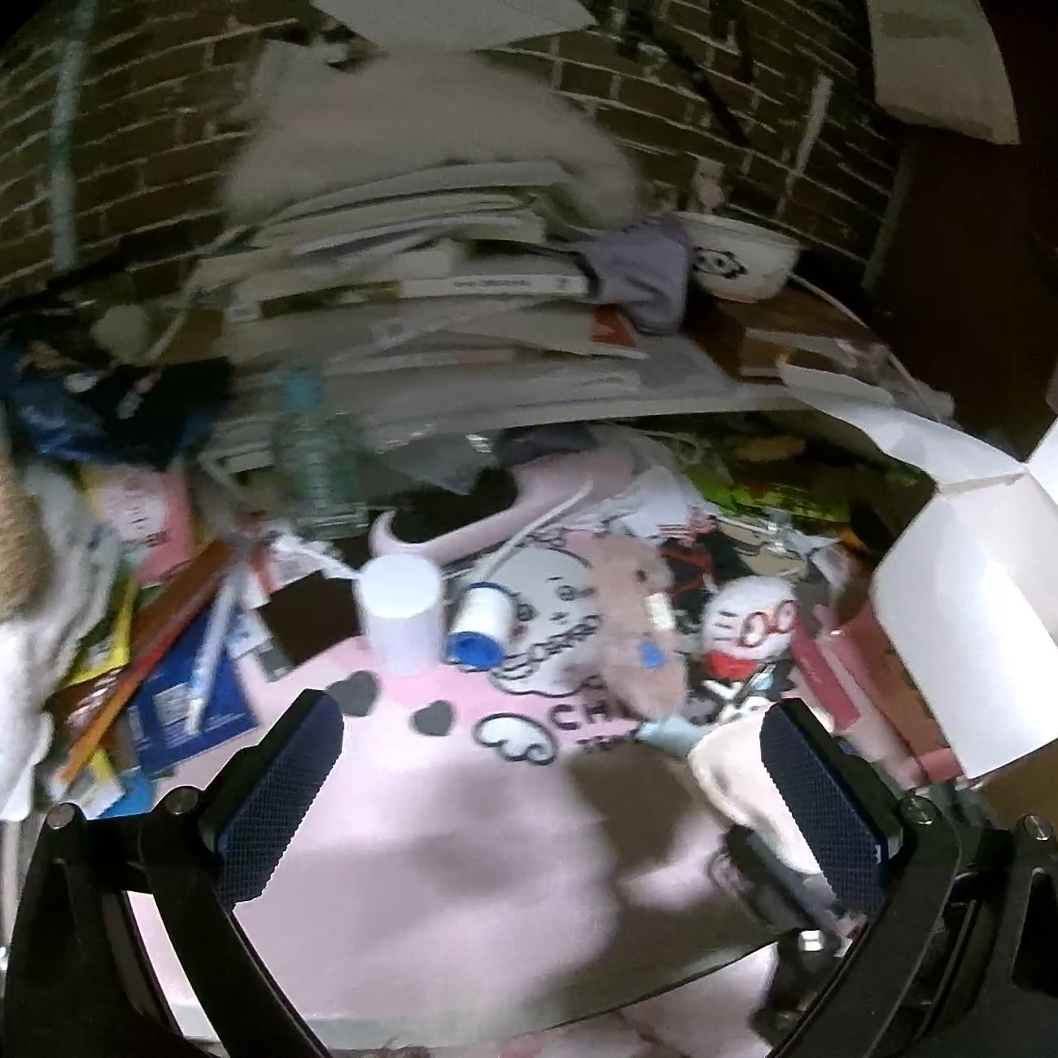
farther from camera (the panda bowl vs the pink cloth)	panda bowl
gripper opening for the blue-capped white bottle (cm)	3.0
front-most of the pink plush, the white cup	white cup
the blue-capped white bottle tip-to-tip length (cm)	4.6
